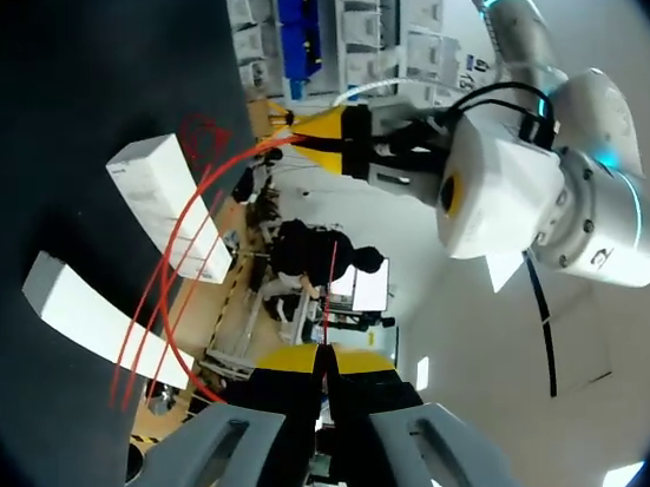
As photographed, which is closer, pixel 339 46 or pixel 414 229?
pixel 339 46

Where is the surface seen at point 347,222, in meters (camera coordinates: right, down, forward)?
(0.302, -0.286, 3.340)

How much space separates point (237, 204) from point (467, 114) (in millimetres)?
2265

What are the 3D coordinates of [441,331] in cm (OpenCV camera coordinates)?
(187.8, 144.0, 352.8)

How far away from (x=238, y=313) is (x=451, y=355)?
9.500 ft

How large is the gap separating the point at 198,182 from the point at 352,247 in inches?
61.96

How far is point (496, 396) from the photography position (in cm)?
162.6

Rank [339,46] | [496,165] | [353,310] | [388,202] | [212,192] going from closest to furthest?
[496,165], [212,192], [339,46], [353,310], [388,202]

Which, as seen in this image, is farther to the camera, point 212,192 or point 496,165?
point 212,192

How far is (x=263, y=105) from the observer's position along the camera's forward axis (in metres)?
1.367

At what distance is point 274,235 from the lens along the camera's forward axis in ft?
9.784

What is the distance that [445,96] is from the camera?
1832 mm

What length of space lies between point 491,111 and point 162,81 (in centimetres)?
262.9

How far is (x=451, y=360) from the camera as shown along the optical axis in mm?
2925

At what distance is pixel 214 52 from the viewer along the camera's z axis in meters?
0.418

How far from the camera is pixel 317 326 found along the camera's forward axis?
2031mm

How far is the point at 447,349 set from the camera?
3.148m

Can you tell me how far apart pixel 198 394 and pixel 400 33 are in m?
2.477

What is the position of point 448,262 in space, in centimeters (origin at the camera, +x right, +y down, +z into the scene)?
(202.5, 31.9, 371.7)

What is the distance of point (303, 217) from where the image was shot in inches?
132.76

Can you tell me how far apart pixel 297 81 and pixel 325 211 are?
1.864 m

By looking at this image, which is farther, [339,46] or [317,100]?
[317,100]

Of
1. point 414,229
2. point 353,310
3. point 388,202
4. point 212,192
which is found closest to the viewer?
point 212,192
